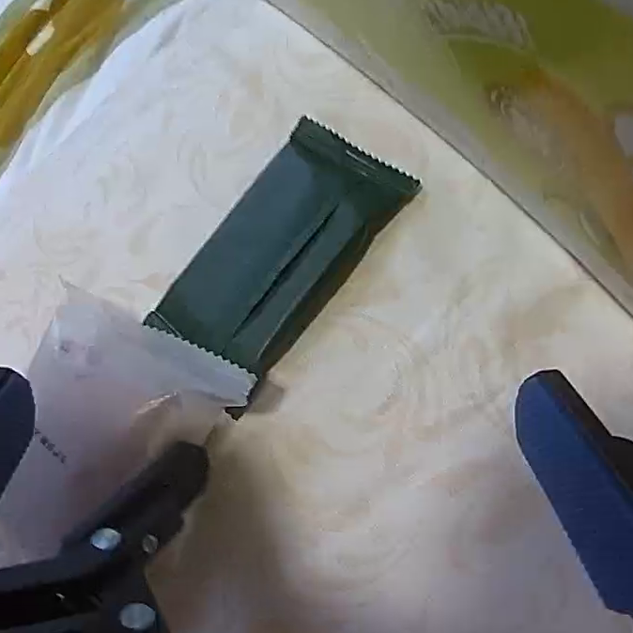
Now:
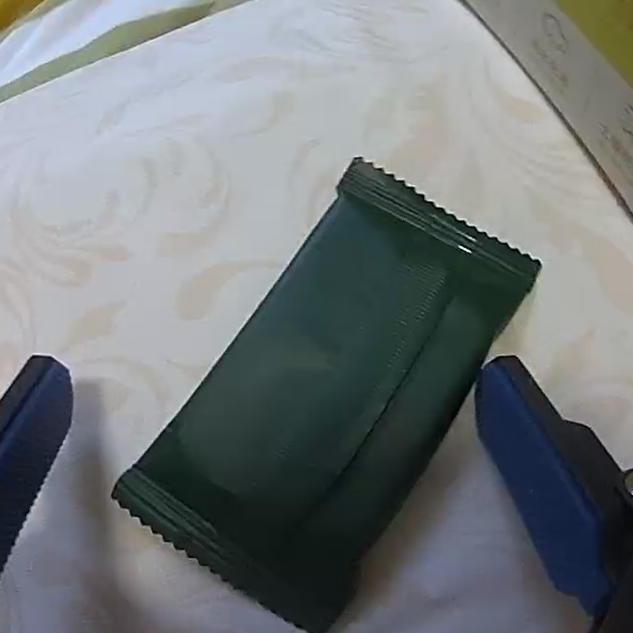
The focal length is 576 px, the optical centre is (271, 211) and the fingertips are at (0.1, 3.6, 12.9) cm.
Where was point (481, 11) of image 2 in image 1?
[281, 6]
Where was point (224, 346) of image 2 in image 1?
[191, 257]
